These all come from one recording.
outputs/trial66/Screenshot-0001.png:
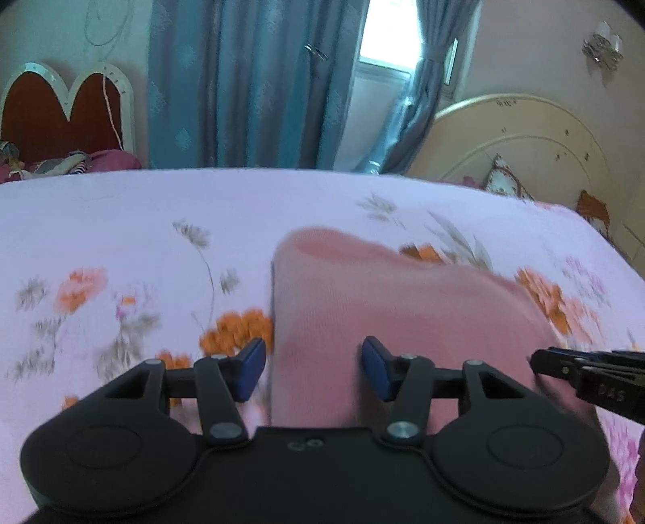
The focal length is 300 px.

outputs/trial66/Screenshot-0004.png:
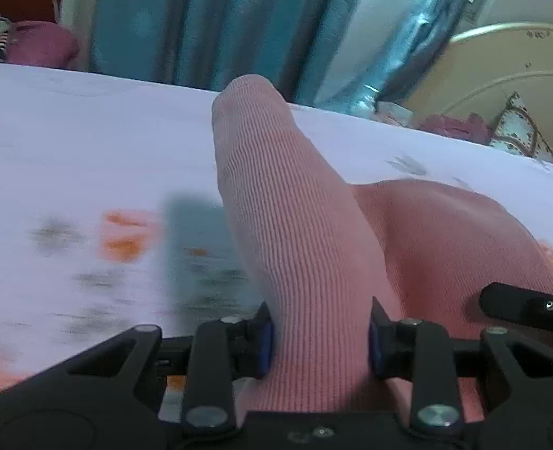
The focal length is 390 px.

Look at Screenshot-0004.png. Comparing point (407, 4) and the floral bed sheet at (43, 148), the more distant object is point (407, 4).
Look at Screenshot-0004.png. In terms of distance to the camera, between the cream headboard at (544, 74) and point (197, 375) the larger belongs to the cream headboard at (544, 74).
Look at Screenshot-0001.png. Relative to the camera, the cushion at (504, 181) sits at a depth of 45 inches.
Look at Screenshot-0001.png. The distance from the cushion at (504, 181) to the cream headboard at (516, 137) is 10 inches.
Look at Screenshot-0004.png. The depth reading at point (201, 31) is 45 inches.
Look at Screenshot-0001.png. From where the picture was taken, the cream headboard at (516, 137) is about 43 inches away.
